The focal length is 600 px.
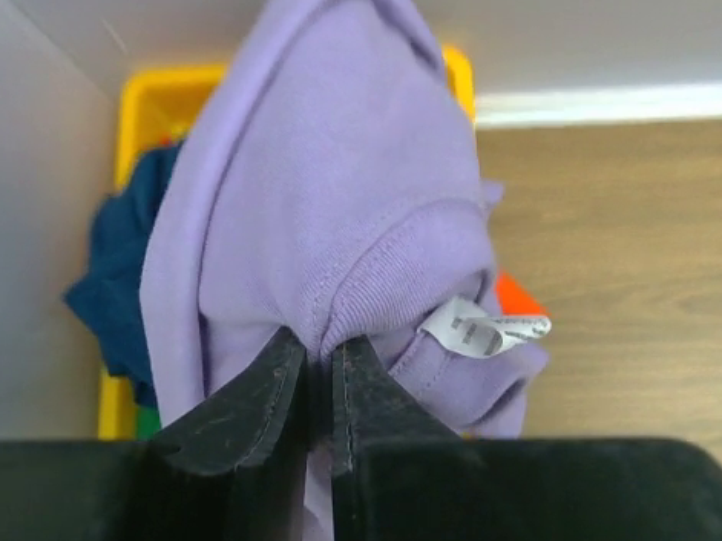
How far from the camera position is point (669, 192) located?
1.431ft

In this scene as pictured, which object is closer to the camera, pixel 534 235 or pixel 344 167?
pixel 344 167

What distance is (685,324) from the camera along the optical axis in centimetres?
41.8

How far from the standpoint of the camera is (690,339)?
1.362 ft

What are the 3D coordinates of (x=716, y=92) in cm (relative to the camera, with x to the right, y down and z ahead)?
(26.4, -13.2, 44.6)

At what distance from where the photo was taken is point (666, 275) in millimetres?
425

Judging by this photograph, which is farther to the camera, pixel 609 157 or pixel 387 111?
pixel 609 157

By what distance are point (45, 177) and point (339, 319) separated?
1.074 feet

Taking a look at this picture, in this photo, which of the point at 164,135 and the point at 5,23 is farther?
the point at 164,135

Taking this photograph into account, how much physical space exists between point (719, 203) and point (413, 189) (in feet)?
1.25

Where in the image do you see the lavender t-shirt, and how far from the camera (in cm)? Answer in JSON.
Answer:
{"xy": [328, 166], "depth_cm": 13.6}

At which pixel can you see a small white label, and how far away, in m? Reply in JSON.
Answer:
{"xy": [482, 331], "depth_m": 0.147}

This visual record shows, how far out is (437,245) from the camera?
137 millimetres

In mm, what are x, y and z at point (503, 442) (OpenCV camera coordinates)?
(8, 10, 34)

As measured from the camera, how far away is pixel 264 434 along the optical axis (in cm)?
7.9

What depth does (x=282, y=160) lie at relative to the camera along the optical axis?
0.454ft

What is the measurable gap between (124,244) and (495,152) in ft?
0.92

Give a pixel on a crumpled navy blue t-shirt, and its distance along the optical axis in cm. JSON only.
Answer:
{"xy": [121, 281], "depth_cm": 28.4}

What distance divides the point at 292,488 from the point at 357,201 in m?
0.07

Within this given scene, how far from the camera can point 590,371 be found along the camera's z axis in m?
0.42
